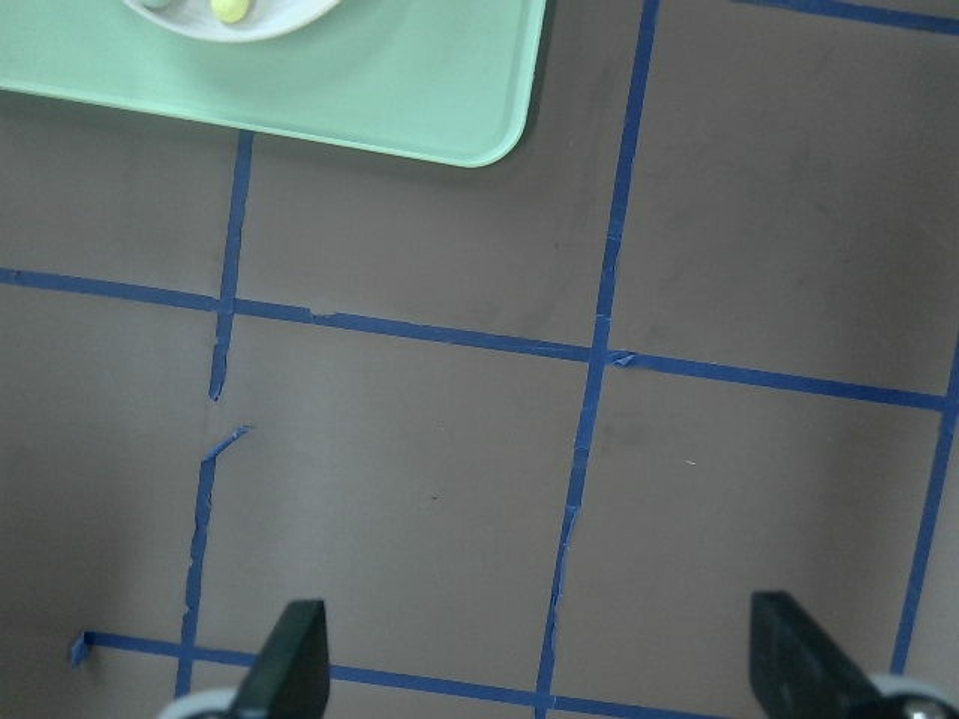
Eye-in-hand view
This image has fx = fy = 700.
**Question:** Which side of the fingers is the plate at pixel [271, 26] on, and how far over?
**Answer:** 0.145m left

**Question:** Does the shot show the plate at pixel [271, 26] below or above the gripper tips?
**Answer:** above

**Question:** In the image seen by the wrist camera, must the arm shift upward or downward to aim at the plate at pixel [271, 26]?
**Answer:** up

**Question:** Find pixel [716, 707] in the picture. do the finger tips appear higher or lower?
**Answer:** higher

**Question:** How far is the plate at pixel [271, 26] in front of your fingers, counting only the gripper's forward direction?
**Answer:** 0.295m

